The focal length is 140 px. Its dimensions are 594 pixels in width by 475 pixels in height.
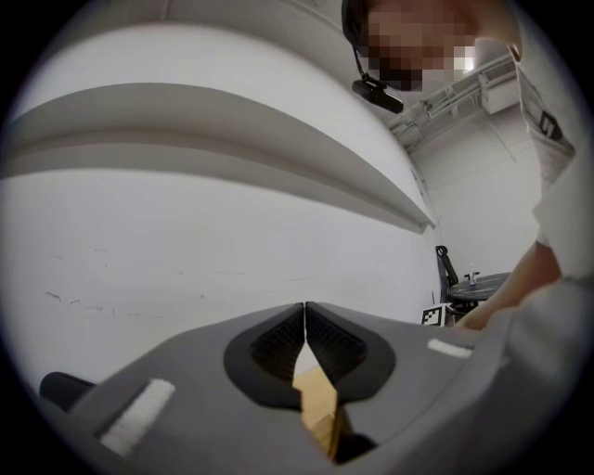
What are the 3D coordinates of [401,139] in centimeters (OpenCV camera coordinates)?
(187.0, -176.9, 191.3)

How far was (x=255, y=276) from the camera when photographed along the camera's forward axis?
33.7 centimetres

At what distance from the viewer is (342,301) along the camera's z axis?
47.3cm

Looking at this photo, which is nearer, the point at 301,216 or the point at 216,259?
the point at 216,259

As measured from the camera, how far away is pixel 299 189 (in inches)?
19.78

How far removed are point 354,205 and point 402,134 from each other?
249.7 centimetres

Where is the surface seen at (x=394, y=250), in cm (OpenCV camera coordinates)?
(65.6, 9.9, 84.7)

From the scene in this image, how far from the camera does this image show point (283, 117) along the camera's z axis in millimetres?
324

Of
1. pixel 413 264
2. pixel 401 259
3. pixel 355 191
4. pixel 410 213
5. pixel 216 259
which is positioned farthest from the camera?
pixel 410 213

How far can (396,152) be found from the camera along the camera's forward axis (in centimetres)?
119.9

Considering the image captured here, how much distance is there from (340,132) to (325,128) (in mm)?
105

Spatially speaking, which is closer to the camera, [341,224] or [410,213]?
[341,224]

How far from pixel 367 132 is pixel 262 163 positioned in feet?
2.512

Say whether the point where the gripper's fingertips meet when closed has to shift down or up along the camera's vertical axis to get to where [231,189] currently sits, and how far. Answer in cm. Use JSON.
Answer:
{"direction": "up", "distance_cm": 18.4}

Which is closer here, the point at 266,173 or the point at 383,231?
the point at 266,173

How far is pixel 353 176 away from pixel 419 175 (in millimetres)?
2518

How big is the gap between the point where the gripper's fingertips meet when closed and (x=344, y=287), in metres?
0.447

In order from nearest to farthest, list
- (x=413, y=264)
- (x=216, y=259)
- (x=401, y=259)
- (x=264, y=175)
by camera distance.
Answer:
(x=216, y=259), (x=264, y=175), (x=401, y=259), (x=413, y=264)

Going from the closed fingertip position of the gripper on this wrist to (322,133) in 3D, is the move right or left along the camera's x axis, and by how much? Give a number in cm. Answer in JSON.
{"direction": "right", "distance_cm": 6.6}

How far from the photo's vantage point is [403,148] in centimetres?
188.3

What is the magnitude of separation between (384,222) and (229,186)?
924mm

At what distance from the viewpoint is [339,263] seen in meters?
0.517

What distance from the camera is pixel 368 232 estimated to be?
27.27 inches

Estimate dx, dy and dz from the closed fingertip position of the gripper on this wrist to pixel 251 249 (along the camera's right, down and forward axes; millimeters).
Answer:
(-134, -18, 241)

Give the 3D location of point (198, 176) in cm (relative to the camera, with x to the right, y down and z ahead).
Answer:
(-27.6, -16.1, 31.5)

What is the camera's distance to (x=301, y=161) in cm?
52.1

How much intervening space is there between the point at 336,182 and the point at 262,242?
0.484 metres
